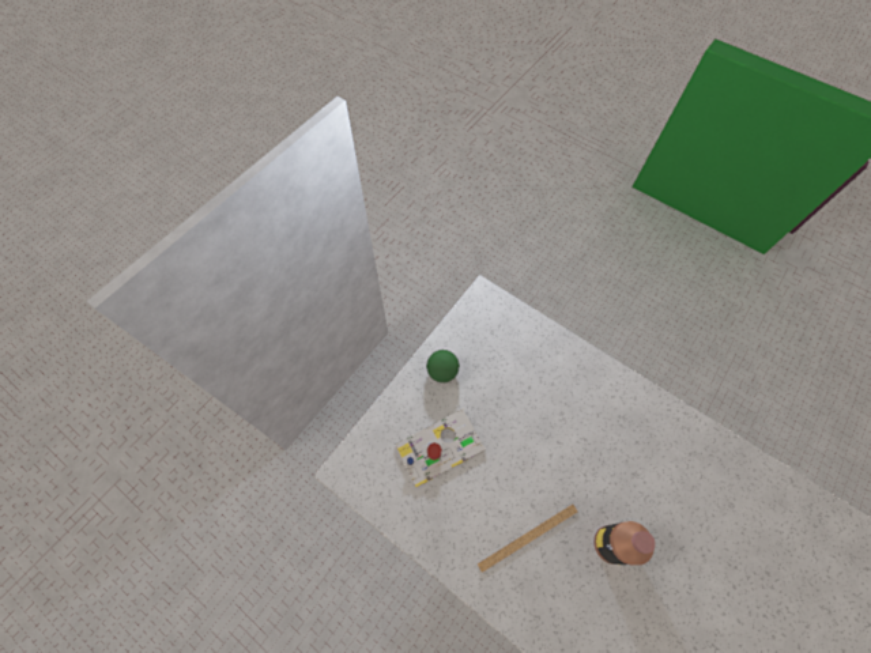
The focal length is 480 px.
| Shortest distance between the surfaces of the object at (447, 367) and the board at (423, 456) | 58 mm |
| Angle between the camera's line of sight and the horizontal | 64 degrees |
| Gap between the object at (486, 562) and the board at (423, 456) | 158 mm |
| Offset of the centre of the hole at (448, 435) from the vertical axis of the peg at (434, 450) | 42 mm |
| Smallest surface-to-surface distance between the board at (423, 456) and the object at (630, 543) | 237 mm |
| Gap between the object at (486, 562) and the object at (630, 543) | 44 mm |
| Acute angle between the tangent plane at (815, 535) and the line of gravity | 90 degrees |
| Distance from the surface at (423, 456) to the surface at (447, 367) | 170 mm |
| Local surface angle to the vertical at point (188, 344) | 0 degrees |
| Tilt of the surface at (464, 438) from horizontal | 0 degrees |
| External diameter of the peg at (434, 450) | 28 mm |
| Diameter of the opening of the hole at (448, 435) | 30 mm |
